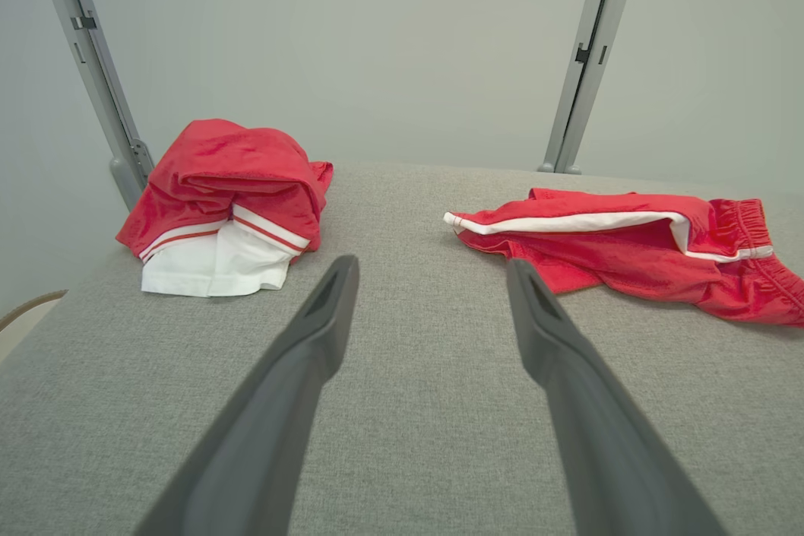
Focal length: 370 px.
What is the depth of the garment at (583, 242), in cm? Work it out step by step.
Actual size ≈ 27.8 cm
Edge pixels: (456, 230), (781, 263)
Size in pixels = √((781 − 456)² + (263 − 230)²) = 327 px
Distance = focal length × actual size / size in pixels = 370 × 27.8 / 327 = 31.5 cm
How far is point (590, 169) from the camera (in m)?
0.903
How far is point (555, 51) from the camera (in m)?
0.757
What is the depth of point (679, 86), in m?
0.780
